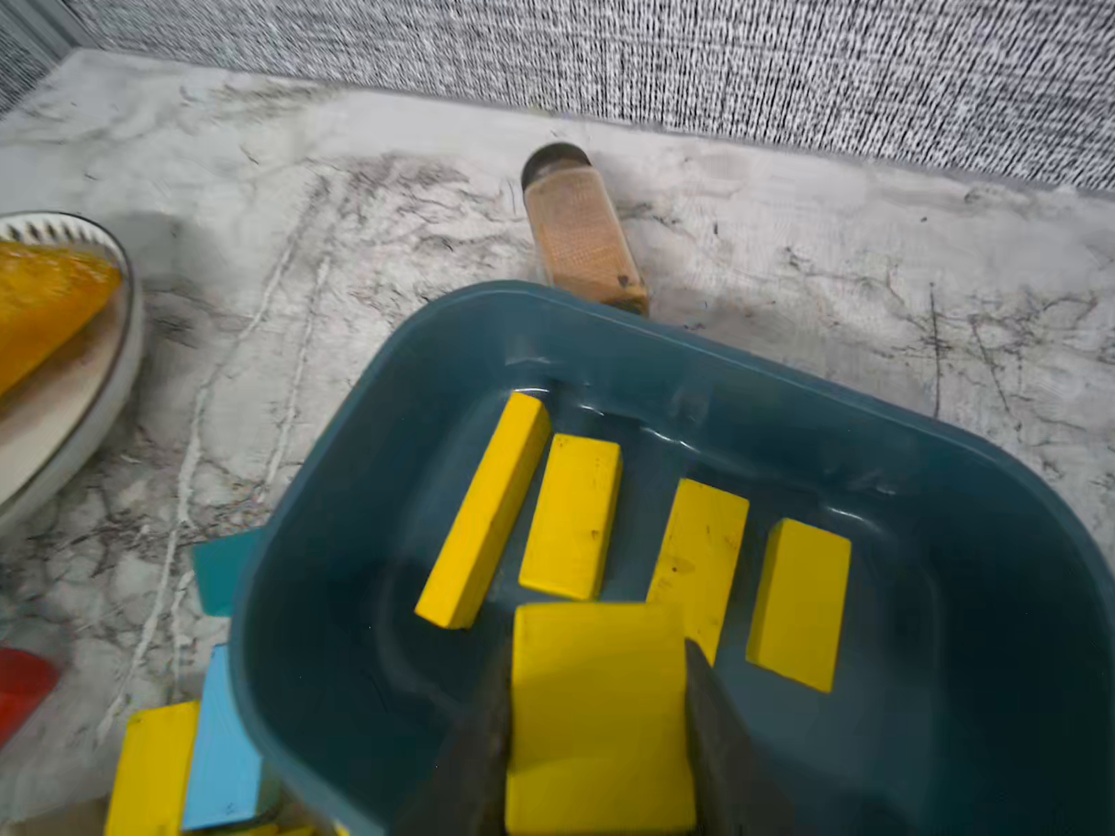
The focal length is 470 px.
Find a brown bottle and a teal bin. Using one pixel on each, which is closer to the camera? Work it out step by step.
Brown bottle: pixel (585, 230), depth ≈ 22.5 cm
Teal bin: pixel (1033, 522), depth ≈ 14.0 cm
Depths: 14.0 < 22.5
Closer to the camera: teal bin
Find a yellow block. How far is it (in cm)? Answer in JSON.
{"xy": [601, 752], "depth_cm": 7.0}
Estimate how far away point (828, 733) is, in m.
0.172
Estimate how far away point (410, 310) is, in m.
0.273
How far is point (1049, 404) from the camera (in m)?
0.214
